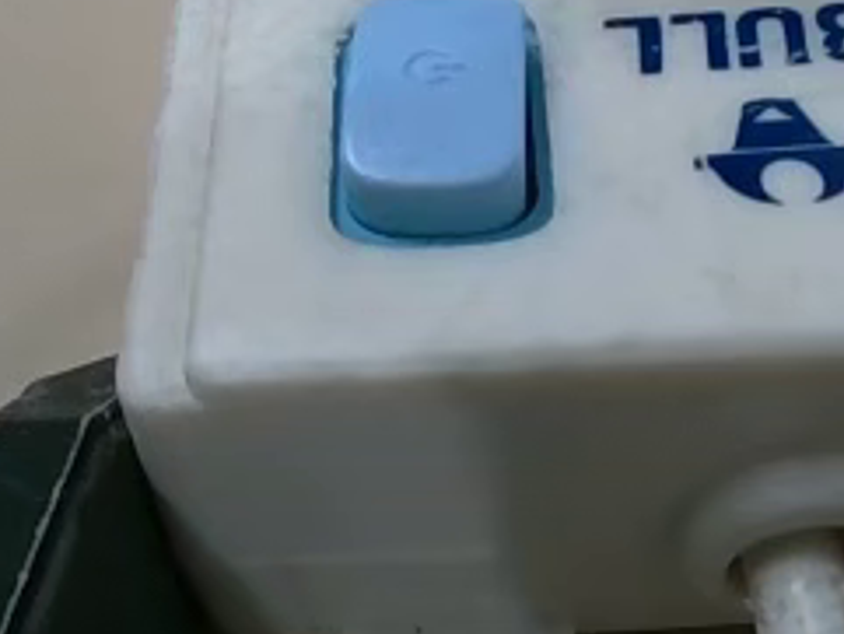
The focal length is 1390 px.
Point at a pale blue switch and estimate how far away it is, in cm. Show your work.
Location: (436, 57)
Edge pixels: (341, 113), (527, 113)
Size in pixels = 527 - 341 = 186 px
Actual size: about 1.1 cm
Distance = focal length * actual size / size in pixels = 1390 * 1.1 / 186 = 8.2 cm
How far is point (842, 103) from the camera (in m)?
0.083
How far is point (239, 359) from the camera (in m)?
0.072
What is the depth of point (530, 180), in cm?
8.0
